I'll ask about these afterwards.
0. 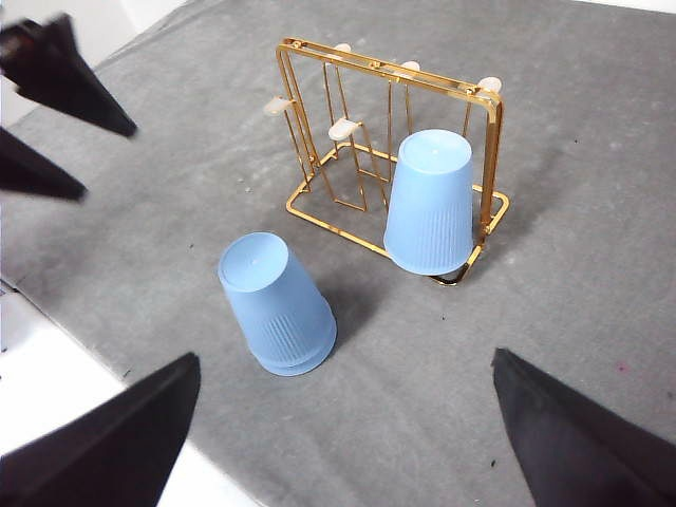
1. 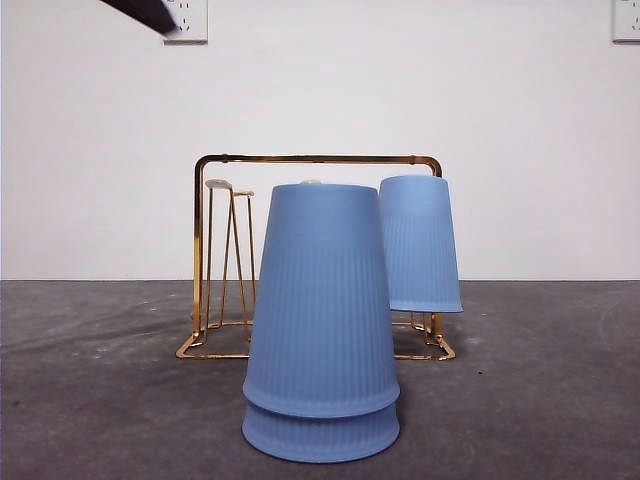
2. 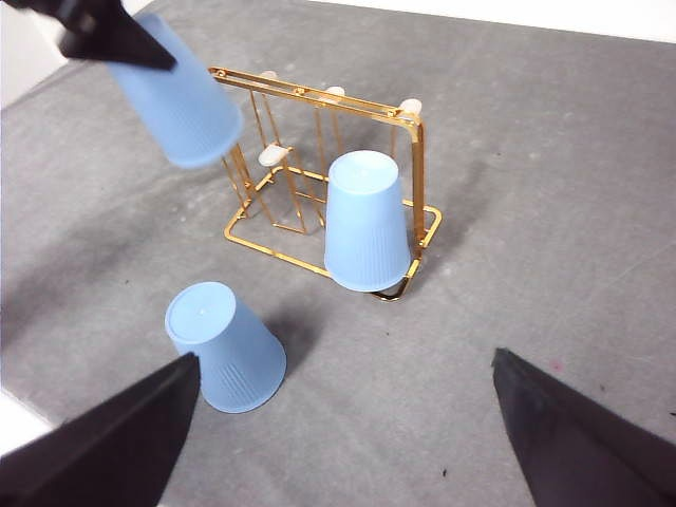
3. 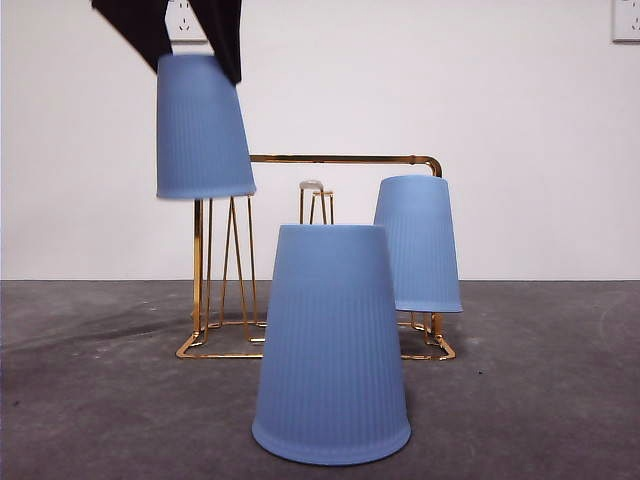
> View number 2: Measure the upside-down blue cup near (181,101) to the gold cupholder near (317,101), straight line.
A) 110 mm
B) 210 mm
A
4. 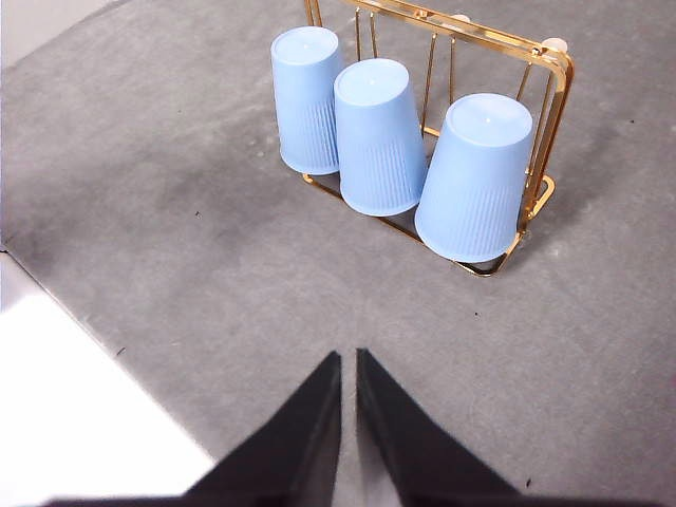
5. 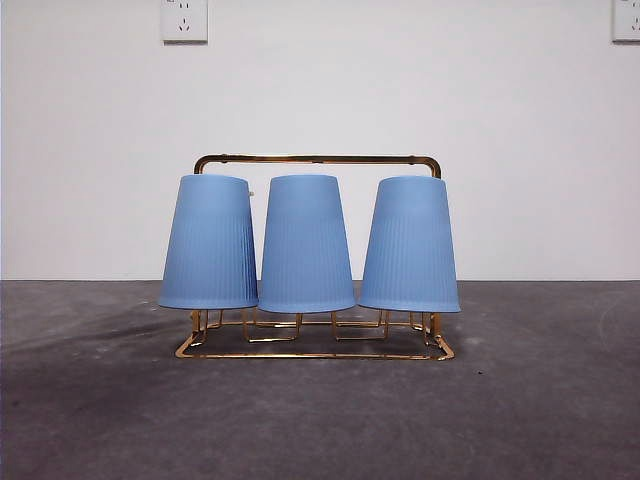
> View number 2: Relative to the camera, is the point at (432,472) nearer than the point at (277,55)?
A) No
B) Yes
B
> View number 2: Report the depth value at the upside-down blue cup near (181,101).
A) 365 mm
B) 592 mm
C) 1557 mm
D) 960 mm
A
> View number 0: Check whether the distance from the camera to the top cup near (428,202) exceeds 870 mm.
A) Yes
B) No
B
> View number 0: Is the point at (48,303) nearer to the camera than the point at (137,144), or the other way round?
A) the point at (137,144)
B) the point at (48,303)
B
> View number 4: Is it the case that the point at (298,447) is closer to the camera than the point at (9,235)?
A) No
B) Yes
B
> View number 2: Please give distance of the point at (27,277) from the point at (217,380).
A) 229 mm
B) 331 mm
B
